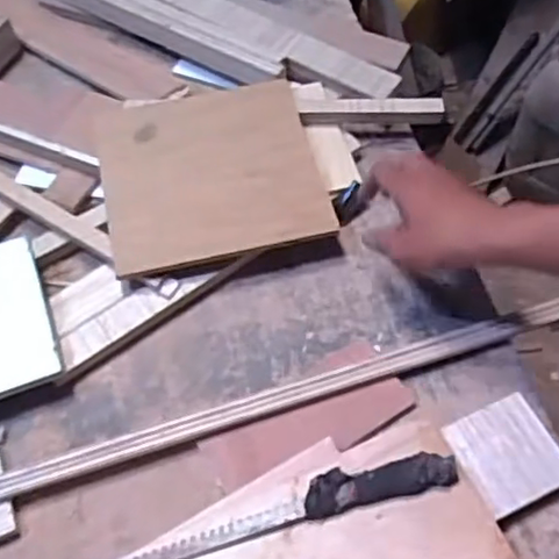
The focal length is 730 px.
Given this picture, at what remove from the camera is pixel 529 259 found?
0.514 metres

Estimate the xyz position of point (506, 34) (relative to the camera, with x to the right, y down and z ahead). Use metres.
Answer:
(0.520, -0.564, 1.665)

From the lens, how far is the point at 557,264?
50.5cm

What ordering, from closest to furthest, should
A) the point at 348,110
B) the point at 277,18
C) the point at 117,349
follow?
the point at 117,349
the point at 348,110
the point at 277,18

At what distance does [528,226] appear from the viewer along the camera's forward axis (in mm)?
509

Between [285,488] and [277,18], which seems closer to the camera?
[285,488]

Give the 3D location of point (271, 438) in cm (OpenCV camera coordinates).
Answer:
(-0.7, 12.7, 59.8)

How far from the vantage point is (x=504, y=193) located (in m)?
1.645

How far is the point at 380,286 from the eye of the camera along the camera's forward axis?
67.5cm

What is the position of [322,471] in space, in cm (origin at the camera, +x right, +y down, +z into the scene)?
(3.2, 14.2, 55.9)

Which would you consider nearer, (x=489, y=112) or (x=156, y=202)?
(x=156, y=202)

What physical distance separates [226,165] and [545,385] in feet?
3.234

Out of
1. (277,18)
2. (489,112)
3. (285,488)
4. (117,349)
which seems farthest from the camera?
(489,112)

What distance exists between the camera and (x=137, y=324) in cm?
63.6

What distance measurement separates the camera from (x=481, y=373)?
631 mm

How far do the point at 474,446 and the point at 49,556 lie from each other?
1.099 feet

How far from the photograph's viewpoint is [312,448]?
57.1 cm

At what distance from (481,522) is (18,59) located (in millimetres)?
703

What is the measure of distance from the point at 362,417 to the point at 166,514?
0.172 meters

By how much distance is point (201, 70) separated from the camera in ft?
2.679

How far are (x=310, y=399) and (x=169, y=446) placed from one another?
120 mm

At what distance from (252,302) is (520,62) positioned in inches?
45.50

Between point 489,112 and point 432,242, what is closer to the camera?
point 432,242
